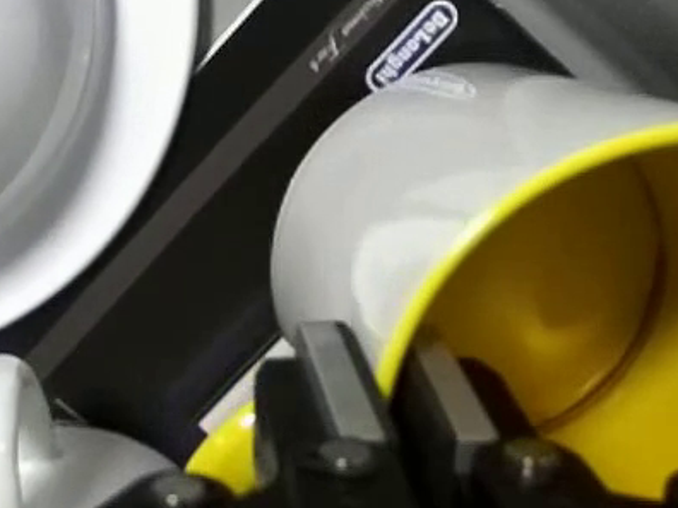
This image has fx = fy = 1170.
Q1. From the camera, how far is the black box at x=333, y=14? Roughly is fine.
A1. 25 cm

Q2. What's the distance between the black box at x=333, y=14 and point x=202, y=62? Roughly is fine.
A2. 3 cm

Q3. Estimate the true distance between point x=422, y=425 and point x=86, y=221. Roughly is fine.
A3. 12 cm

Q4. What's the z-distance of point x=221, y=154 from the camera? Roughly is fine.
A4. 25 cm

